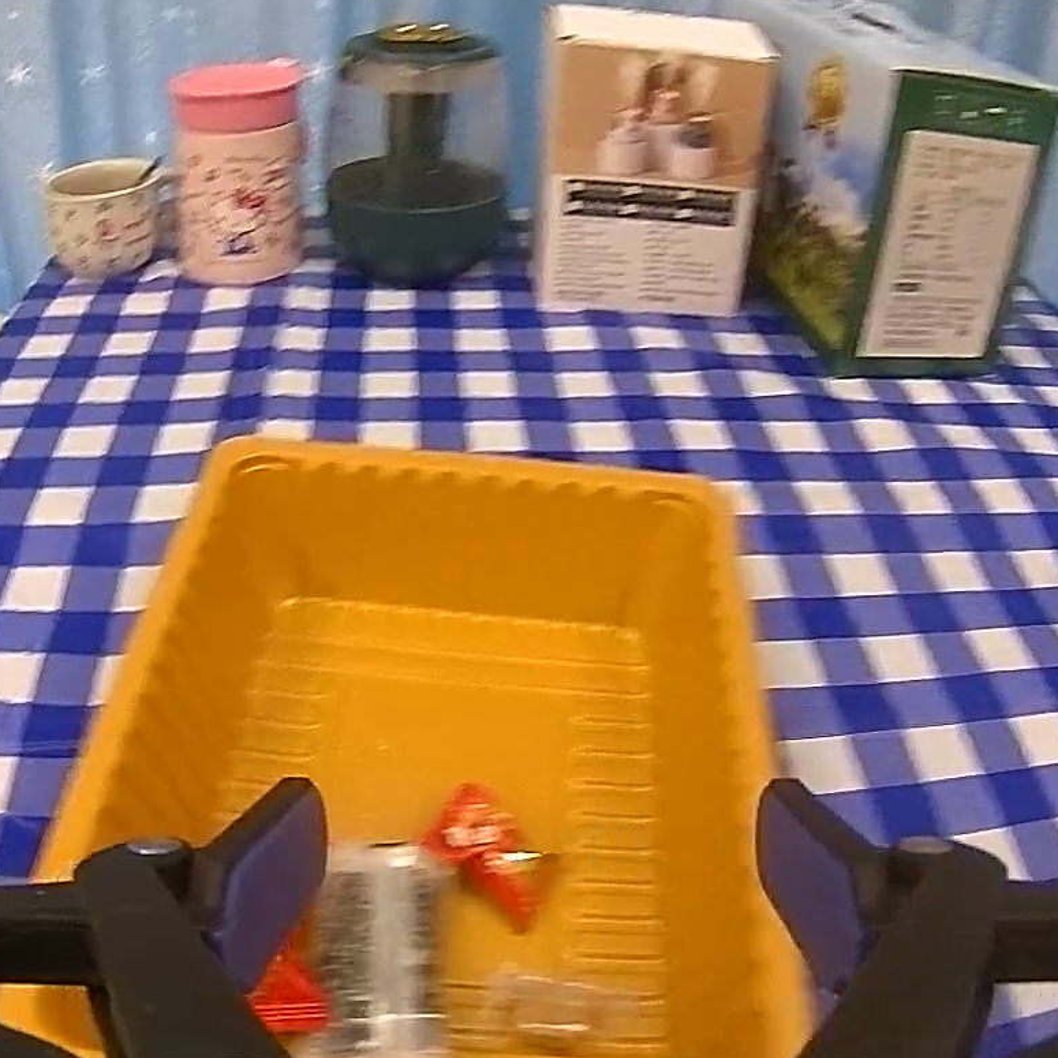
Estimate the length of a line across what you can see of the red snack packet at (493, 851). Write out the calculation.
Actual size: about 4.5 cm
Opposite edges: (445, 807), (541, 896)
Size in the image = sqrt((541 - 445)^2 + (896 - 807)^2) = 131 px
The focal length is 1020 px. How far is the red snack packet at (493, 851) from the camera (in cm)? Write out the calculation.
Depth = focal length * actual size / size in the image = 1020 * 4.5 / 131 = 35.0 cm
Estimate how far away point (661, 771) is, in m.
0.380
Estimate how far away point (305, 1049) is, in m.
0.273
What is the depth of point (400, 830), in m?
0.357
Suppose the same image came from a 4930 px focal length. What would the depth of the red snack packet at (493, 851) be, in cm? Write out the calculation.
Depth = focal length * actual size / size in the image = 4930 * 4.5 / 131 = 169.4 cm
